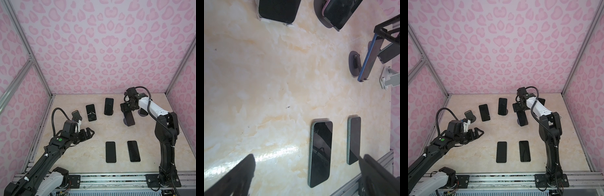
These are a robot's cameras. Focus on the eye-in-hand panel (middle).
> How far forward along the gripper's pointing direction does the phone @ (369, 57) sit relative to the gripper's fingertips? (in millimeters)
About 290 mm
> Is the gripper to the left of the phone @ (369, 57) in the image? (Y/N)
Y
